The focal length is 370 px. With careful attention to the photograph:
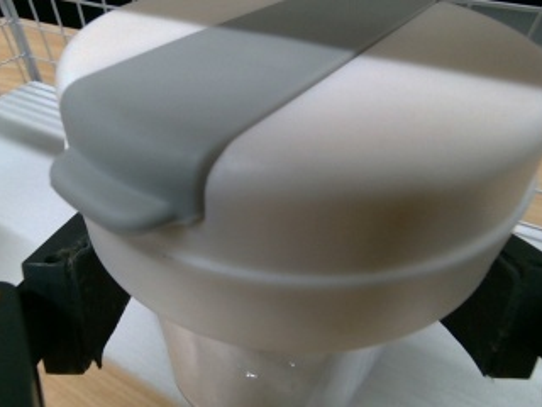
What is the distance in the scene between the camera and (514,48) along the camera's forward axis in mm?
66

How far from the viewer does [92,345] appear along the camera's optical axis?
7.3cm

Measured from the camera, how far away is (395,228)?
0.149 feet

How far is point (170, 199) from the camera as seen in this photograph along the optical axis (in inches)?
1.75

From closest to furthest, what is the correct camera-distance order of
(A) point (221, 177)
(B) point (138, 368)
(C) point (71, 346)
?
(A) point (221, 177) < (C) point (71, 346) < (B) point (138, 368)

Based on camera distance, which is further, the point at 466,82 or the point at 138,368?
the point at 138,368

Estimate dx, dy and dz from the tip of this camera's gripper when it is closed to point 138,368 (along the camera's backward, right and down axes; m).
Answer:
(-0.021, -0.050, 0.055)

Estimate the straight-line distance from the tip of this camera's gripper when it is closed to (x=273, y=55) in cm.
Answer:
6.1

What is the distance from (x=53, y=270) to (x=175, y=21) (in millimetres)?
52

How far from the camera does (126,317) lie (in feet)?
0.484

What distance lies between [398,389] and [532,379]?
0.041 metres

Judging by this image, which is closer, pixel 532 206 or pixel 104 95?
pixel 104 95

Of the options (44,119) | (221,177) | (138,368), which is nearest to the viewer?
(221,177)

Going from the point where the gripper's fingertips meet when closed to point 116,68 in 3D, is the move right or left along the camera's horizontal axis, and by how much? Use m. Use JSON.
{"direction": "left", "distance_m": 0.024}

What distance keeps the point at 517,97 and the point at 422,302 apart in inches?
1.27

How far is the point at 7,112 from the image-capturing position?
0.854 ft

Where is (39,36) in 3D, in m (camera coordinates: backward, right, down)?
(-0.406, -0.269, -0.195)

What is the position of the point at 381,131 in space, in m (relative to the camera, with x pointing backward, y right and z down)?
(-0.047, 0.014, -0.009)

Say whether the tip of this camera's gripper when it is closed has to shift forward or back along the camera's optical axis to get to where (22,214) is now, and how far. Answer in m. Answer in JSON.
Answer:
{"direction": "forward", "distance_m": 0.075}

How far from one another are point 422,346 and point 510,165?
11.8 cm

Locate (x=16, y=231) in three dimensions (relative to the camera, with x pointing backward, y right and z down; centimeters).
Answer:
(-17.8, -13.1, 1.4)

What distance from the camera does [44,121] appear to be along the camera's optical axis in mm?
252

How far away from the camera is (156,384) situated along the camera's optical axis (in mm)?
131

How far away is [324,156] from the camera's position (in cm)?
4.4

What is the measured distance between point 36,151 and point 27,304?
7.82 inches

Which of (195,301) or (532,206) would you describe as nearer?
(195,301)
